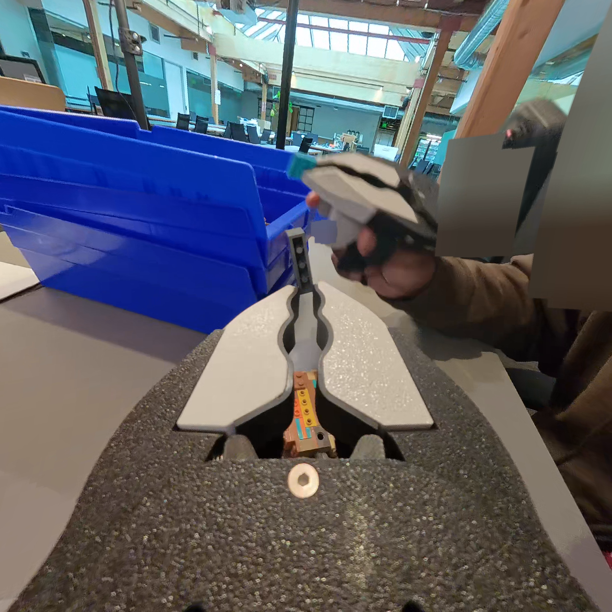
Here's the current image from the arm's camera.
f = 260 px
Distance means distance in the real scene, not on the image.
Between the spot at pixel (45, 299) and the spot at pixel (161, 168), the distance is 9.2 in.
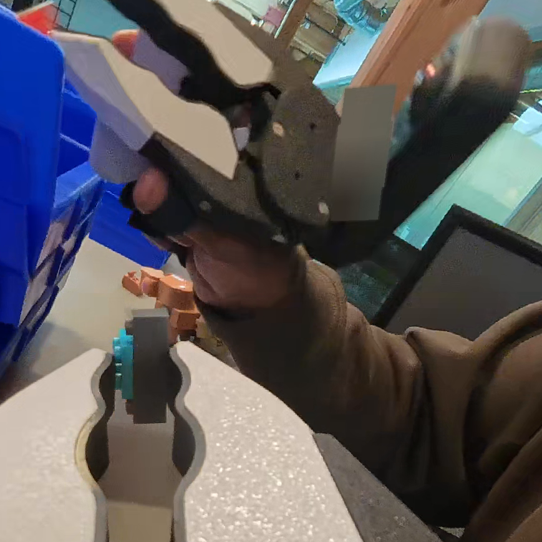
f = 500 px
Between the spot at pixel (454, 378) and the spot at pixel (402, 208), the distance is 8.2 in.
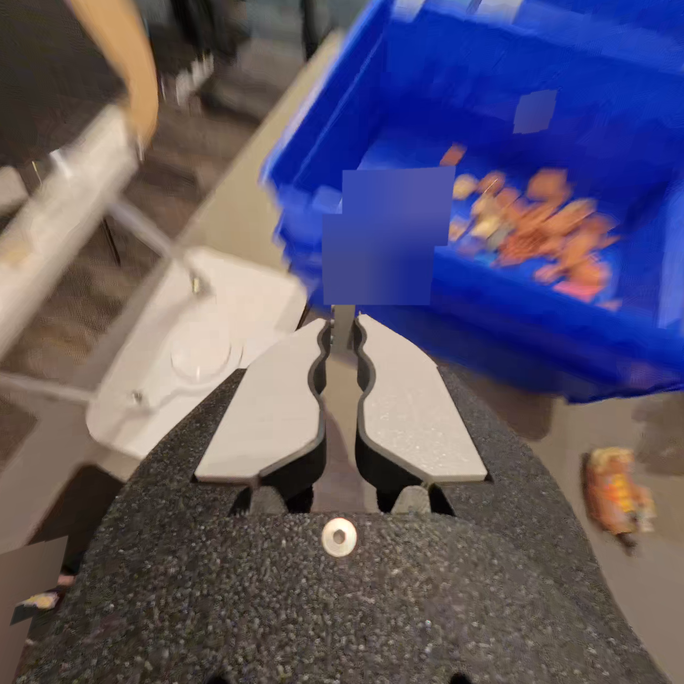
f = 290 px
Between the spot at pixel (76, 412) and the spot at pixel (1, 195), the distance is 8.8 in.
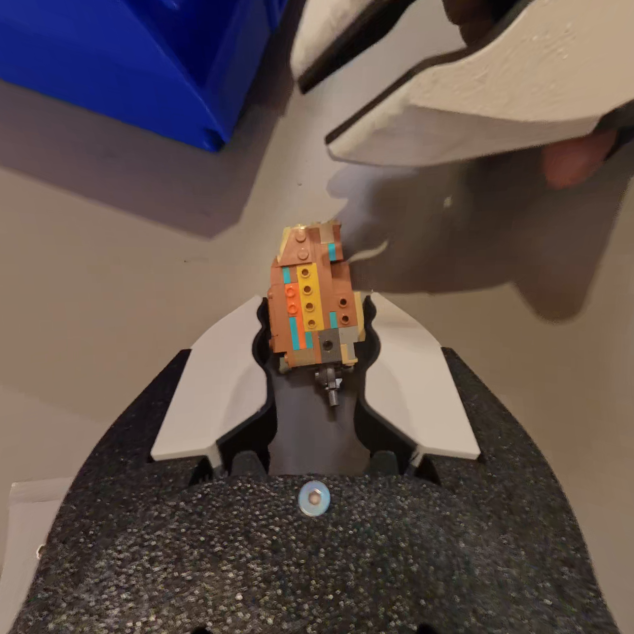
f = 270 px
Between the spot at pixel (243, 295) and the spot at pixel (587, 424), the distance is 7.8 in.
